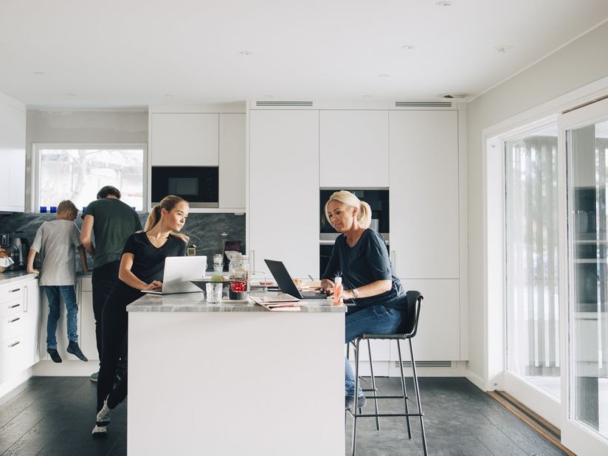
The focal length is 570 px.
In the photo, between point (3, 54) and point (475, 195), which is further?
point (475, 195)

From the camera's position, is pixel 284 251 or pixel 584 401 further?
pixel 284 251

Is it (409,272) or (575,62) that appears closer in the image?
(575,62)

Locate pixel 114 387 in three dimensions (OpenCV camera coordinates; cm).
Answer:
(-130, 110, 385)

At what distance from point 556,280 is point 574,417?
0.97 meters

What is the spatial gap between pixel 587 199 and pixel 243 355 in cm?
223

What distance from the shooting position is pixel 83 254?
16.1 ft

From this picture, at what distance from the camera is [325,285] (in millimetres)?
3428

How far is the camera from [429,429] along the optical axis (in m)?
3.79

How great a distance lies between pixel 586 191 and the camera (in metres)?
3.45

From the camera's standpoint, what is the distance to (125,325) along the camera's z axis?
3.37m

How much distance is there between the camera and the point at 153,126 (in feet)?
17.2

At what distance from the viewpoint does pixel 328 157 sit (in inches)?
204

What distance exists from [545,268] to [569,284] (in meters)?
0.67

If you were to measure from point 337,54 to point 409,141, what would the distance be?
1639 millimetres

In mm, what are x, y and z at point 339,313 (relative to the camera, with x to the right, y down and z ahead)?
(172, 418, 2769)

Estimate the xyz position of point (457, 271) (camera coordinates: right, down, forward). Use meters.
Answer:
(1.38, 0.39, 5.17)

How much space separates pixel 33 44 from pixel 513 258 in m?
3.86

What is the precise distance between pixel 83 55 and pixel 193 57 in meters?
0.73

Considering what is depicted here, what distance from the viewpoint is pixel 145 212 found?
557cm

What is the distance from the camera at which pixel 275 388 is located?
275 centimetres
